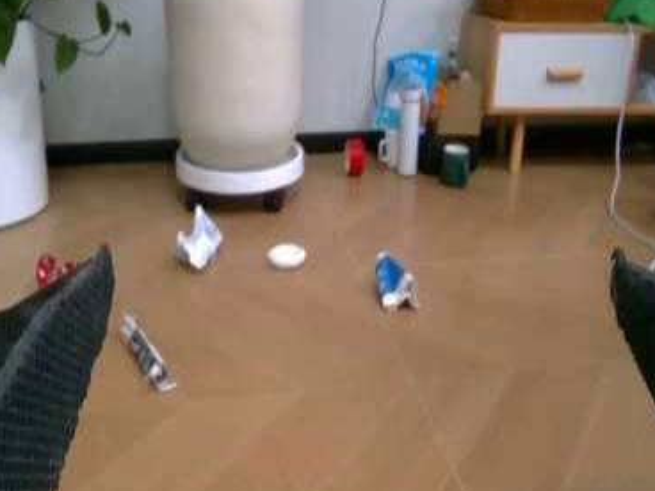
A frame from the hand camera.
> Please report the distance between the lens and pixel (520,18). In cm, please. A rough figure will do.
191cm.
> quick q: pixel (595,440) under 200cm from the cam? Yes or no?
Yes.
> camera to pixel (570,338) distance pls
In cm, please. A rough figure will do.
119cm.
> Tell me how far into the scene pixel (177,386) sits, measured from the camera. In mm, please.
1014mm.
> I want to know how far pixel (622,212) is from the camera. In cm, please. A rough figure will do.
176cm.
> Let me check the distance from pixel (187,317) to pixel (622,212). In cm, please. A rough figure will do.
132cm.
